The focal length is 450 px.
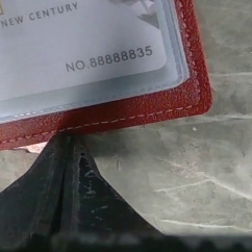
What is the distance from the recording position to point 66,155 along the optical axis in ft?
0.396

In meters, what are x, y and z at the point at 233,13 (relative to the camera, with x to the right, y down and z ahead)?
(0.030, -0.032, 0.127)

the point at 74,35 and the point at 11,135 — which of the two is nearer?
the point at 74,35

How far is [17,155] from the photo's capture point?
0.157 metres

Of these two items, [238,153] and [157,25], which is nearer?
[157,25]

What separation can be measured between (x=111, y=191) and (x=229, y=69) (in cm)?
5.9

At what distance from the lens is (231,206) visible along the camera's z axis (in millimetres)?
157

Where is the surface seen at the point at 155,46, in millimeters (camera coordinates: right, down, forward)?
(8, -22, 123)

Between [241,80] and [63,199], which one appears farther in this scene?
[241,80]

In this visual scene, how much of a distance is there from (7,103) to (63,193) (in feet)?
0.163

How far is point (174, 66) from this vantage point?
0.125 metres

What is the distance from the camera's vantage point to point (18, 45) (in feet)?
0.413

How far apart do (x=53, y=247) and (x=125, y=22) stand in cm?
9.2

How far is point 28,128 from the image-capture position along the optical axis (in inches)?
5.83

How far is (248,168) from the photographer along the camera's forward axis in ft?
0.490

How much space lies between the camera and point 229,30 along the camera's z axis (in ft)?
0.424

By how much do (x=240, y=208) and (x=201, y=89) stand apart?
47 mm
